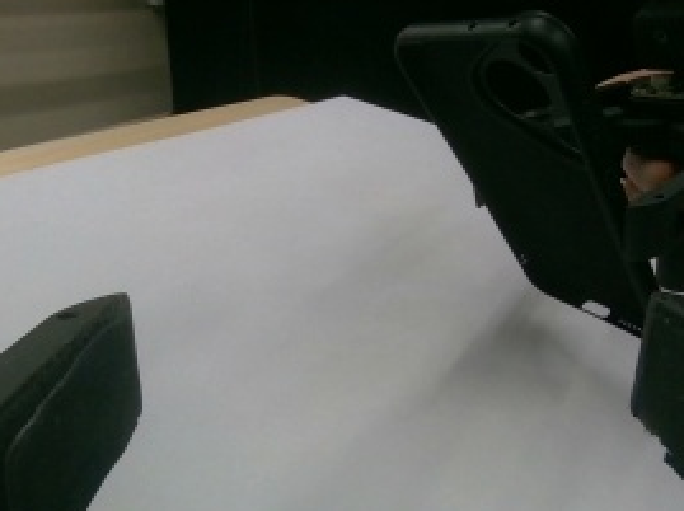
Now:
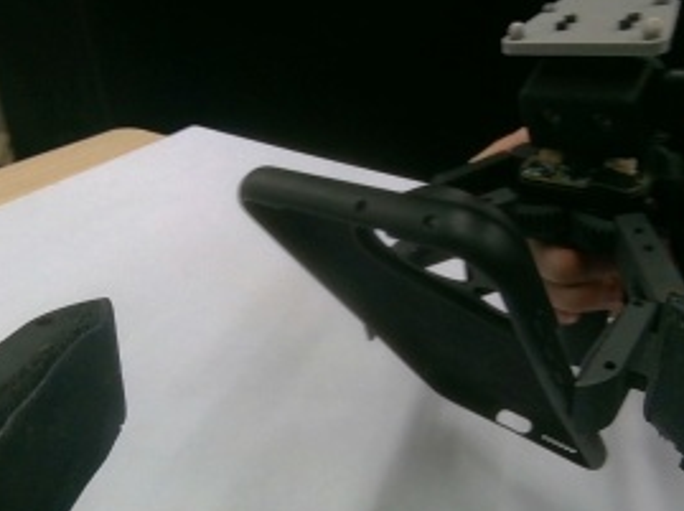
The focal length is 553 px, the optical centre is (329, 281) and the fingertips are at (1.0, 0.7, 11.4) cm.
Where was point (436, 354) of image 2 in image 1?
[535, 235]
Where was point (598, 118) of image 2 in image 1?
out of view
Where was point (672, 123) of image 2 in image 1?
out of view
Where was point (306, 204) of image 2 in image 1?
[437, 35]
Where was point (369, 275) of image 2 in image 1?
[480, 131]
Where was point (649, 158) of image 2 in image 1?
out of view
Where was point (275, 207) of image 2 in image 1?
[417, 42]
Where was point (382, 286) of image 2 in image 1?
[490, 141]
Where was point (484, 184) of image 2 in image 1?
[600, 105]
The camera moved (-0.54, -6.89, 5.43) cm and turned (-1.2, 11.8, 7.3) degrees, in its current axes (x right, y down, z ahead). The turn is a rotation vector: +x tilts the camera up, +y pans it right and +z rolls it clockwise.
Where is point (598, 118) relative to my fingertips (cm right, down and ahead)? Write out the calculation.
Same point in image 1: out of view, so can't triangulate
Depth ≈ 19.5 cm
Right of the camera = (x − centre x) × depth ÷ focal length = (598 − 329) × 19.5 ÷ 553 = 9.5 cm
Down from the camera = (y − centre y) × depth ÷ focal length = (118 − 281) × 19.5 ÷ 553 = -5.7 cm
Offset = (right, down, depth) − fingertips = (9.5, -5.7, 19.5) − (1.0, 0.7, 11.4) = (8.5, -6.4, 8.1) cm
Between the fingers? no
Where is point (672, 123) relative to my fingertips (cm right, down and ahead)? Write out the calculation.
Same point in image 1: out of view, so can't triangulate
Depth ≈ 19.5 cm
Right of the camera = (x − centre x) × depth ÷ focal length = (672 − 329) × 19.5 ÷ 553 = 12.1 cm
Down from the camera = (y − centre y) × depth ÷ focal length = (123 − 281) × 19.5 ÷ 553 = -5.6 cm
Offset = (right, down, depth) − fingertips = (12.1, -5.6, 19.5) − (1.0, 0.7, 11.4) = (11.1, -6.3, 8.1) cm
Between the fingers? no
